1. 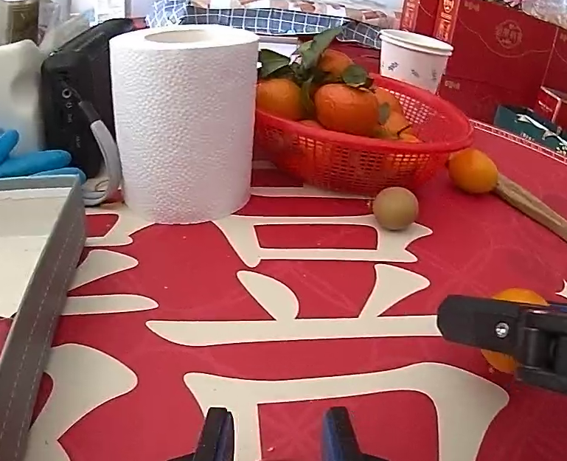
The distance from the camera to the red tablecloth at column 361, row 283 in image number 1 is 21.9 cm.
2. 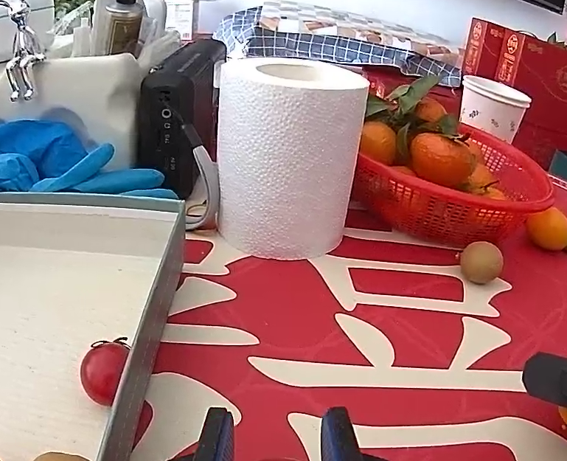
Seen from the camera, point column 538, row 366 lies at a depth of 15.4 cm.
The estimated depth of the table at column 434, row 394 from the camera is 18.0 cm.
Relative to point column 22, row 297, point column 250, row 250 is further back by 5.5 cm.
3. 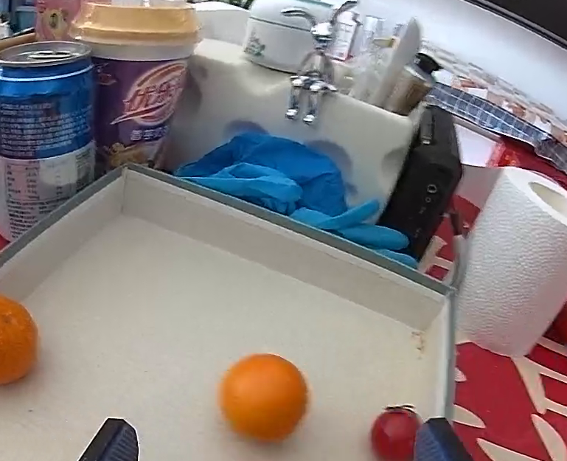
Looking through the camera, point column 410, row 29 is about 26.5 cm away.
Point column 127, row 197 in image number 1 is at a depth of 25.1 cm.
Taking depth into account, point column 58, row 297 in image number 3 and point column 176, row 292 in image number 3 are 6.2 cm apart.
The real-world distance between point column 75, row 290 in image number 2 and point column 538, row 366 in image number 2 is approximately 21.3 cm.
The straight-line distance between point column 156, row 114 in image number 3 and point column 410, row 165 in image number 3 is 16.1 cm.
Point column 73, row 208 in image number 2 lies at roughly 21.9 cm from the camera.
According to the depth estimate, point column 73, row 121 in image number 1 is 25.4 cm from the camera.
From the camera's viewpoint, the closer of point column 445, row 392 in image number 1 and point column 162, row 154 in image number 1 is point column 445, row 392 in image number 1.
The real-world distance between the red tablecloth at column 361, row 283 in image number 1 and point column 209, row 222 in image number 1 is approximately 9.0 cm.
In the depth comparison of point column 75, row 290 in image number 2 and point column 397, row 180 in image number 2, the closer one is point column 75, row 290 in image number 2.
